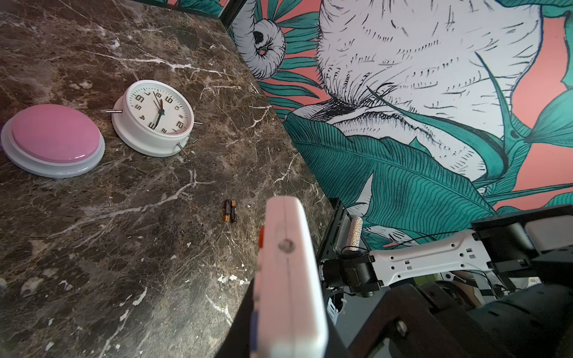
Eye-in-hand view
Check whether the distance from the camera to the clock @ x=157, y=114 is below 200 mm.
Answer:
no
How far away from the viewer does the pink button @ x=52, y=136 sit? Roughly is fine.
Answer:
232 mm
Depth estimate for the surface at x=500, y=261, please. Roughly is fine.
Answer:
345 mm
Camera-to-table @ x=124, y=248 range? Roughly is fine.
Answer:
269 mm
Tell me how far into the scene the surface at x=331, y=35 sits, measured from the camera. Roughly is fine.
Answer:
588 mm
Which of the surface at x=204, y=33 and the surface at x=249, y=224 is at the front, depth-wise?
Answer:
the surface at x=249, y=224
